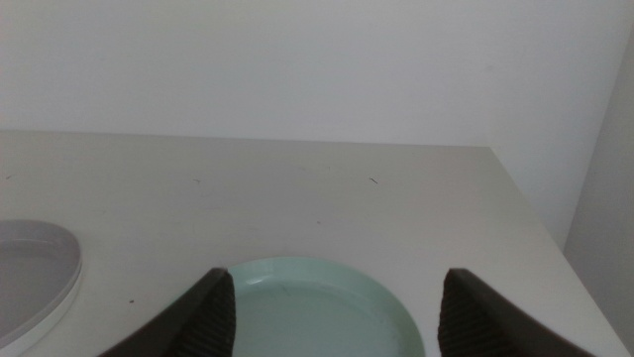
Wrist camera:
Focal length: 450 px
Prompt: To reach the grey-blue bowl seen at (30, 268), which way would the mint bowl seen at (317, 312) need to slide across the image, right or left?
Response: Left.

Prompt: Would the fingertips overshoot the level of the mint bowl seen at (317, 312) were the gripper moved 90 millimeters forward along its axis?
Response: No.

